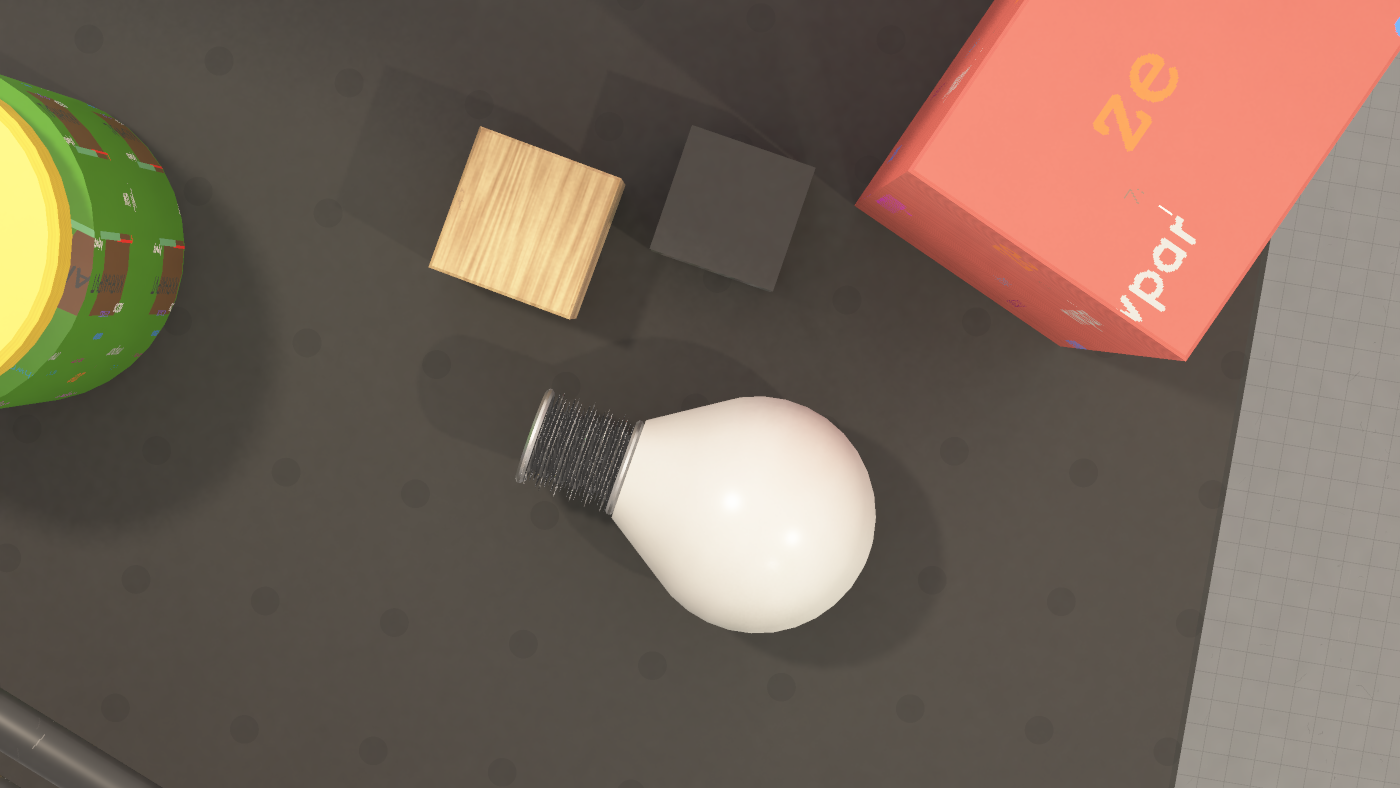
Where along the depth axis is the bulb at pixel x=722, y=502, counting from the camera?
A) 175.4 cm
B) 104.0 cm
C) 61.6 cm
C
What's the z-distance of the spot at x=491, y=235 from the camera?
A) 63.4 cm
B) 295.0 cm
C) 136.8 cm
A
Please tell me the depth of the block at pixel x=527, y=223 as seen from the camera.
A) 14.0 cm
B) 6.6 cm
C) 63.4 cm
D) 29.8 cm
C
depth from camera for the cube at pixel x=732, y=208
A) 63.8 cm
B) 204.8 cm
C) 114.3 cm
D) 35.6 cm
A
